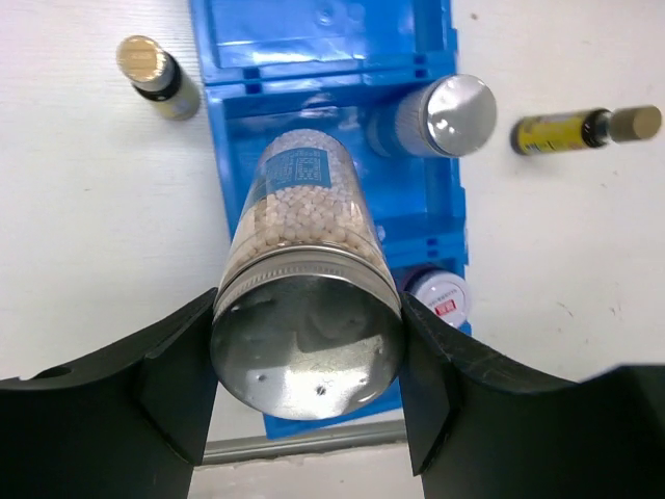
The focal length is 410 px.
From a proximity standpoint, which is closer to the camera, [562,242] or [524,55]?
[524,55]

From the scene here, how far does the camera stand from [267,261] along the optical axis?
118mm

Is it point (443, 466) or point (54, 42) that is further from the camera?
point (54, 42)

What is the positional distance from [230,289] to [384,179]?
0.360 meters

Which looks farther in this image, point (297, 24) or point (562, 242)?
point (562, 242)

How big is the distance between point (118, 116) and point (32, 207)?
0.399 ft

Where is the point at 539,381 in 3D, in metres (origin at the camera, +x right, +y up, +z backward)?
(0.036, -0.022, -0.069)

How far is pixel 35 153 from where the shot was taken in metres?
0.382

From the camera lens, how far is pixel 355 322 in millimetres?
116

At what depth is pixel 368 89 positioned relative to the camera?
34.0 centimetres

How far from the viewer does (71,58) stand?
0.372 metres

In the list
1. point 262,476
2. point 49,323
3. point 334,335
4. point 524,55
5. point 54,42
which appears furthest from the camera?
point 262,476

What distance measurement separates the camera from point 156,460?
0.086 meters

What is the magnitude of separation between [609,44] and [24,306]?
708 mm

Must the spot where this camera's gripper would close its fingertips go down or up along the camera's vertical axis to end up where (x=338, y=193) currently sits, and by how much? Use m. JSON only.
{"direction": "up", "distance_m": 0.040}

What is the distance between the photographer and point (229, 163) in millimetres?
314

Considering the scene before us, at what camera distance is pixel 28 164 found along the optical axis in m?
0.383

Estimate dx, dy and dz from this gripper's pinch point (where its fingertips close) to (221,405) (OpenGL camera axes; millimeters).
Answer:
(-115, -161, -324)

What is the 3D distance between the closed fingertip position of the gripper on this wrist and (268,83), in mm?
218

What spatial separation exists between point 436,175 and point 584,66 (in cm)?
23.3

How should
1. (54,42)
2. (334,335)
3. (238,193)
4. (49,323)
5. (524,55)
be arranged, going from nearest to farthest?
1. (334,335)
2. (238,193)
3. (54,42)
4. (49,323)
5. (524,55)

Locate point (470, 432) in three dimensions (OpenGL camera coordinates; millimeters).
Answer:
(25, -31, -69)

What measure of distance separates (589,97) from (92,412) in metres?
0.589

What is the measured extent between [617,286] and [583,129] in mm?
285

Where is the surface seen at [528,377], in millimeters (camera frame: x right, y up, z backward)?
(35, -22, -70)

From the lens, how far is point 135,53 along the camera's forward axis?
25.0 cm

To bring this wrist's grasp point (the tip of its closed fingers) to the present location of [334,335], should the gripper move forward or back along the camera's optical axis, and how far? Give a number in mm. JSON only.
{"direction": "back", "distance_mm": 32}
